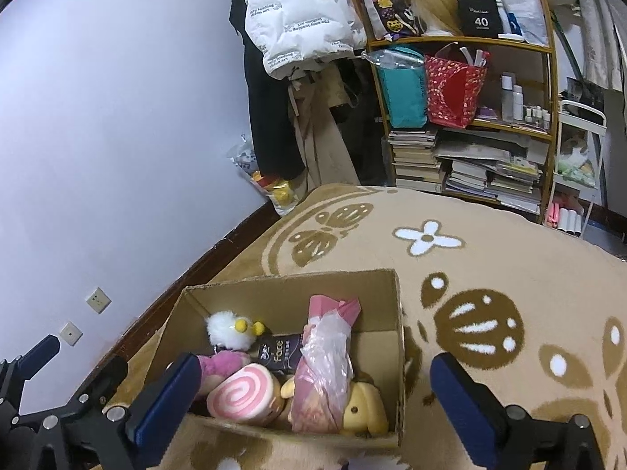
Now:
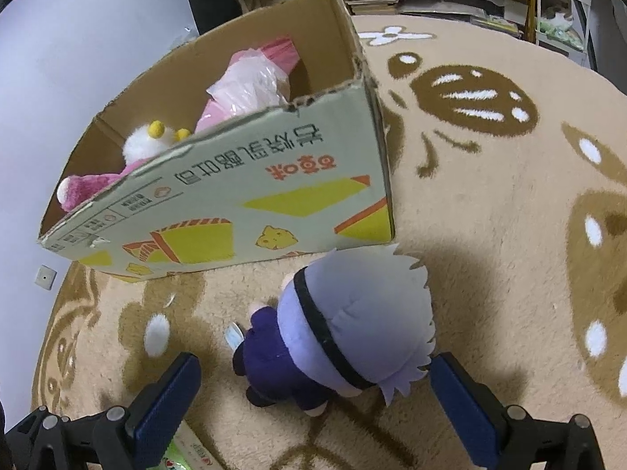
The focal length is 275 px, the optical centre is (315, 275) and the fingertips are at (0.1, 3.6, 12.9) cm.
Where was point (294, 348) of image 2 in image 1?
out of view
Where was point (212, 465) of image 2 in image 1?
out of view
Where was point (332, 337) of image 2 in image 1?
out of view
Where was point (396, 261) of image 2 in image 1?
[397, 468]
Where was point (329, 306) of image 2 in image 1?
out of view
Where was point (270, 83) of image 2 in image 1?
[343, 351]
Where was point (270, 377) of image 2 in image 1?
out of view
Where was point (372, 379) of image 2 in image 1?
out of view
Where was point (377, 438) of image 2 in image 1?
out of view
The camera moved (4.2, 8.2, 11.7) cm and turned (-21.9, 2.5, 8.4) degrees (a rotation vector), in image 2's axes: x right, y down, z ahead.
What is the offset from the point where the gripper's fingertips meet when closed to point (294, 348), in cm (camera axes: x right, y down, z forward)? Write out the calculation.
Match in image 1: out of view, so can't triangulate
Depth ~ 11.1 cm
Right of the camera = (x - centre x) * depth / focal length = (294 - 315) * 11.1 / 275 = -0.8 cm
Down from the camera = (y - centre y) * depth / focal length = (348 - 275) * 11.1 / 275 = 2.9 cm
From the fingertips = (right, down, depth) - fingertips = (-0.8, 2.9, 11.1) - (0.1, 3.6, 12.9) = (-0.9, -0.7, -1.8) cm
Would the fingertips close on that exact spot? maybe
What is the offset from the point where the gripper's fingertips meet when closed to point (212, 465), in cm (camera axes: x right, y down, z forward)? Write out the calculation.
Match in image 1: out of view, so can't triangulate
Depth ~ 13.5 cm
Right of the camera ~ -6.6 cm
Down from the camera ~ 12.0 cm
From the fingertips = (right, down, depth) - fingertips = (-6.6, 12.0, 13.5) - (0.1, 3.6, 12.9) = (-6.7, 8.4, 0.6) cm
Would the fingertips close on that exact spot? no
